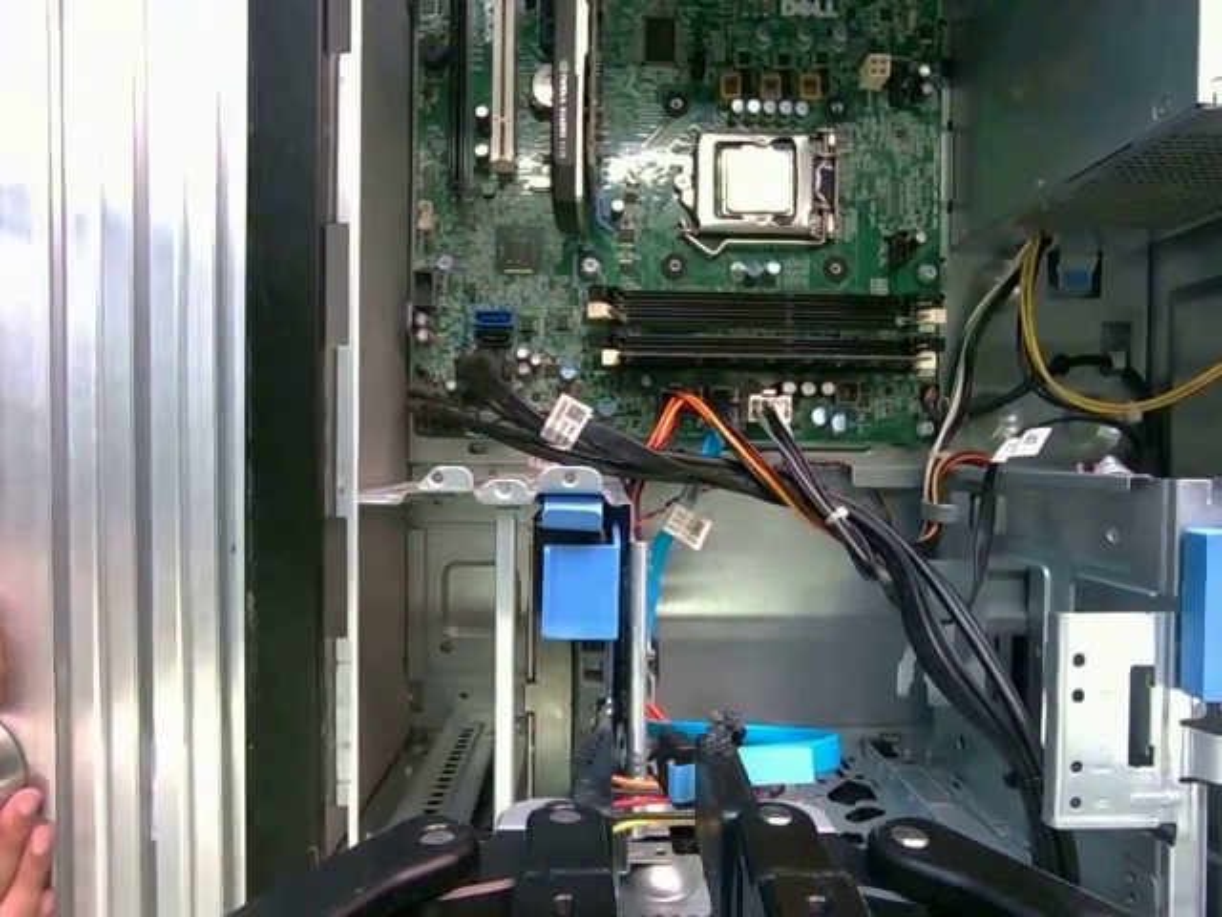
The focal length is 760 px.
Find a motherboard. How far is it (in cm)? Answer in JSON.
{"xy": [680, 195], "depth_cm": 34.8}
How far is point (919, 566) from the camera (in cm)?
28.5
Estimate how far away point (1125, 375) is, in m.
0.36
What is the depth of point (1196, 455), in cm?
33.2
